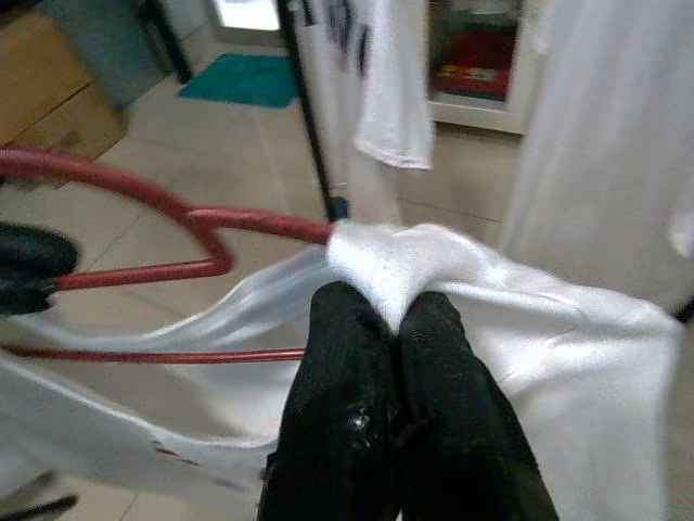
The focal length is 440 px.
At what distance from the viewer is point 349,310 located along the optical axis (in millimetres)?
73

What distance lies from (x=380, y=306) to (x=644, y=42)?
23.22 inches

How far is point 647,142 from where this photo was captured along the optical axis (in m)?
0.535

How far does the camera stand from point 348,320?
0.233 feet

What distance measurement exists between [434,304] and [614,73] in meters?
0.615

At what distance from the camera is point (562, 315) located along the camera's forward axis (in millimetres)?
118

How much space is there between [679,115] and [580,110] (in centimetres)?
13.8

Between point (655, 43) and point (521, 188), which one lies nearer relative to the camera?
point (655, 43)

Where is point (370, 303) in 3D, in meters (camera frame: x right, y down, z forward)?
(0.004, 0.009, 0.079)

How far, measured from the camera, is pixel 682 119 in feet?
1.589

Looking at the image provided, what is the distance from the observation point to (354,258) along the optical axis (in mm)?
84

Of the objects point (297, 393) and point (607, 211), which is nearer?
point (297, 393)

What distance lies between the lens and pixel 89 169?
0.317 ft

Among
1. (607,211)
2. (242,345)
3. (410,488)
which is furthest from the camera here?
(607,211)

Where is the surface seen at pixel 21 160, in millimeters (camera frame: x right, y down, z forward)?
(-70, -21, 93)

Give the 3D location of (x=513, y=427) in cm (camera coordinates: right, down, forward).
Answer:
(2.3, 2.4, 6.1)

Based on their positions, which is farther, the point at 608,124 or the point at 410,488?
the point at 608,124

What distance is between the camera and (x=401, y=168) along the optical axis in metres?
0.545

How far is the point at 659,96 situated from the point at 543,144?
183 millimetres

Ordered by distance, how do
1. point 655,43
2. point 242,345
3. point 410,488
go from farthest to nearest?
point 655,43
point 242,345
point 410,488

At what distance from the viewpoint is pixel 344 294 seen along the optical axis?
7.8 centimetres

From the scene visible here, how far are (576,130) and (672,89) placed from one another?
15.6 cm

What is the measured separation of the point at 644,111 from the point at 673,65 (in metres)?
0.062
